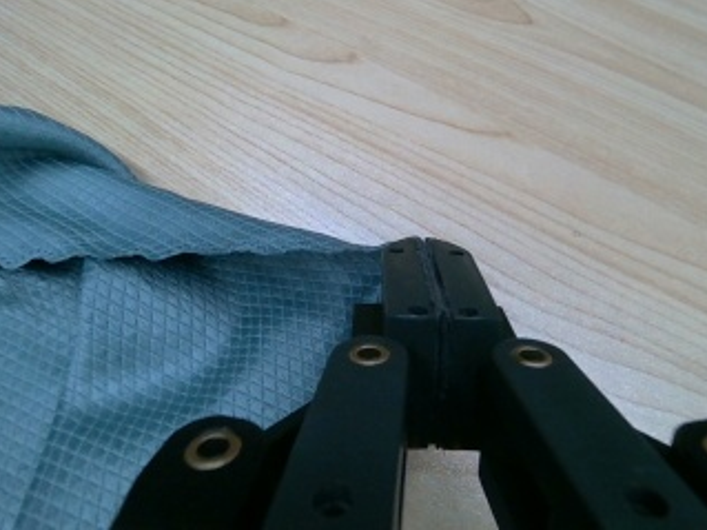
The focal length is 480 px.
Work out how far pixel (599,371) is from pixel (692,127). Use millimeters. About 107 mm apart.
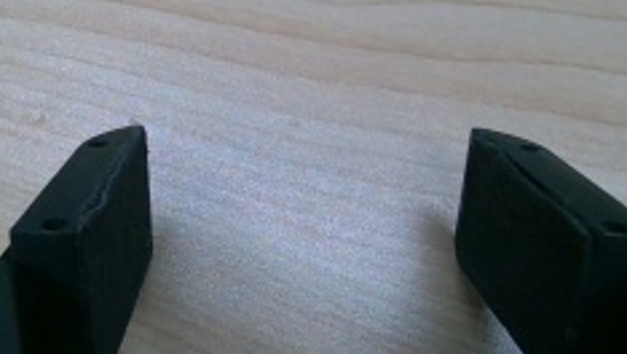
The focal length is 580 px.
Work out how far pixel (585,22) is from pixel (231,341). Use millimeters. About 106 mm apart.
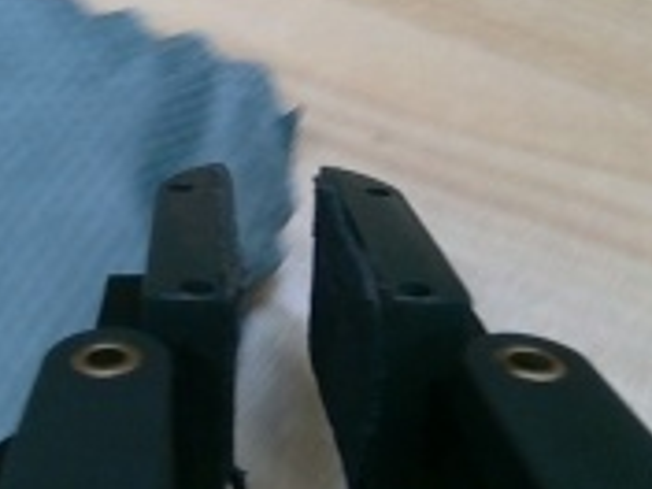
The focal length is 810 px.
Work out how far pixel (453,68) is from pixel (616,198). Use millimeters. About 35 mm apart.
